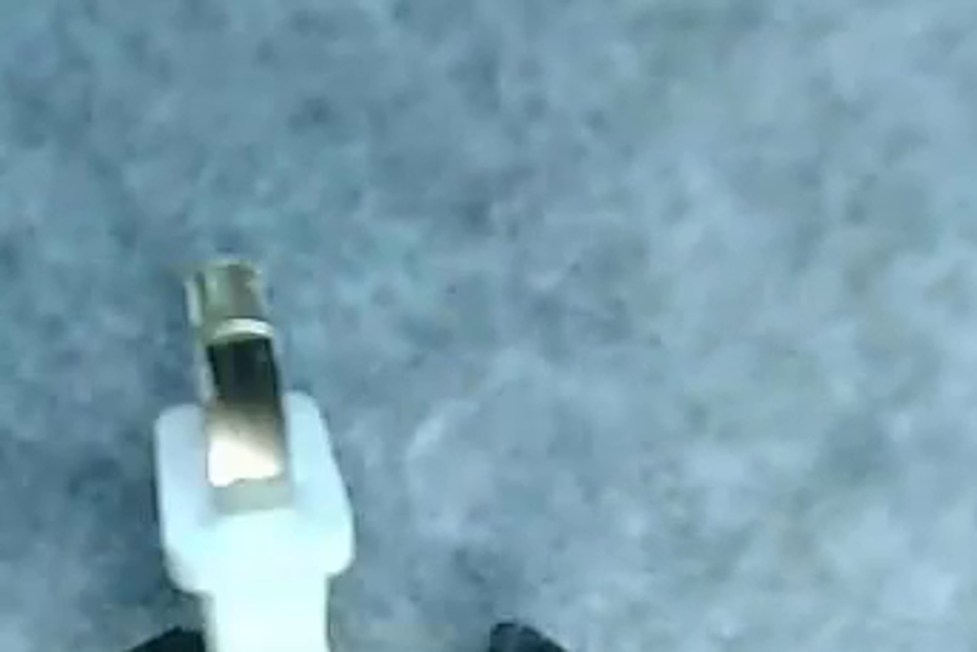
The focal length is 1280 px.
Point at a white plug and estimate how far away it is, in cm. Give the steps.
Position in the image: (257, 528)
Opposite edges: (169, 563), (351, 527)
Size in the image = √((351 - 169)² + (563 - 527)²) = 186 px
Physical size ≈ 1.4 cm
Distance = focal length × physical size / size in the image = 1280 × 1.4 / 186 = 9.6 cm
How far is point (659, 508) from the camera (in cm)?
11.5
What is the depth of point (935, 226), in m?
0.103
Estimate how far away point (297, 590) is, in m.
0.097
